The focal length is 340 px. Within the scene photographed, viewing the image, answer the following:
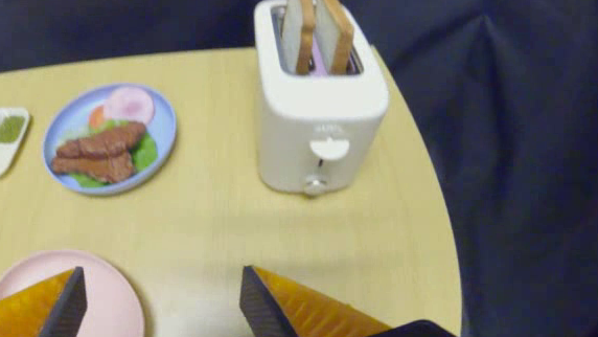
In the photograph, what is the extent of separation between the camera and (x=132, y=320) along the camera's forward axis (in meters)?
0.295

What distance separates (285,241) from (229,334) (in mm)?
138

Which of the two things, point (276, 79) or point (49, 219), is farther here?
point (49, 219)

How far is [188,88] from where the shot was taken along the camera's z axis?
502mm

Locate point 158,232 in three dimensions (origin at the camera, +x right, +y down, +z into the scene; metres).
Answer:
(-0.161, 0.091, 0.370)

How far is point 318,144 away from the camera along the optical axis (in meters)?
0.321

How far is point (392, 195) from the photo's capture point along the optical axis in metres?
0.451

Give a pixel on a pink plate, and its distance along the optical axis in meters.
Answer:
[105,323], 0.286 meters

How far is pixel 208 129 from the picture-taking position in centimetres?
46.7

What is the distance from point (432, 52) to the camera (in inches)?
30.80

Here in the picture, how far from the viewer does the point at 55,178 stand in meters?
0.344

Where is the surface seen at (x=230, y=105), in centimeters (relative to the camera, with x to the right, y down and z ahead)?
(-10.3, -11.0, 49.8)

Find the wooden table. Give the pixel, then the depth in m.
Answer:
[204, 229], 0.384 m

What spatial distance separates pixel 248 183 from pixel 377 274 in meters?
0.214

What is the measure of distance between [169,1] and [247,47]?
202mm

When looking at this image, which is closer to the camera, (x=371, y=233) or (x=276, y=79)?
(x=276, y=79)

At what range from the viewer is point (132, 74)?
19.66 inches

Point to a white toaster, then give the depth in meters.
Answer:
[319,114], 0.296 meters

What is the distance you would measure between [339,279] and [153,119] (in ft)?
1.157

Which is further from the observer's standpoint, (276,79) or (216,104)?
(216,104)
